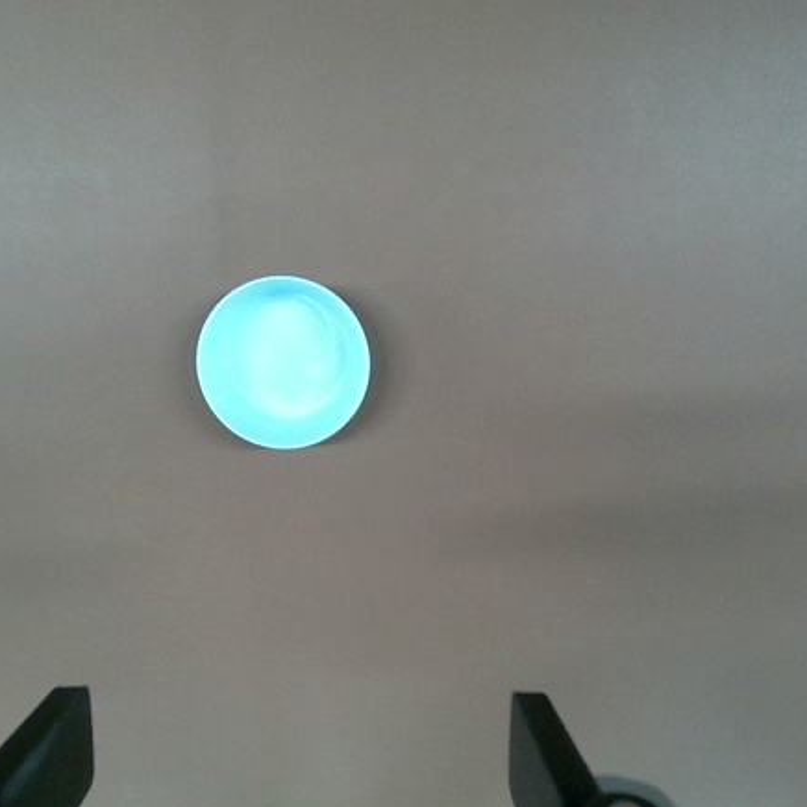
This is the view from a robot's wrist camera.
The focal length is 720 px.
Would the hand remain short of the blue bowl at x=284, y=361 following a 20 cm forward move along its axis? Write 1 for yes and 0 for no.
1
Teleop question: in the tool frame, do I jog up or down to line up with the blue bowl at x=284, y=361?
up
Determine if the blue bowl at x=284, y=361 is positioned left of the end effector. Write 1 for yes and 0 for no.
1
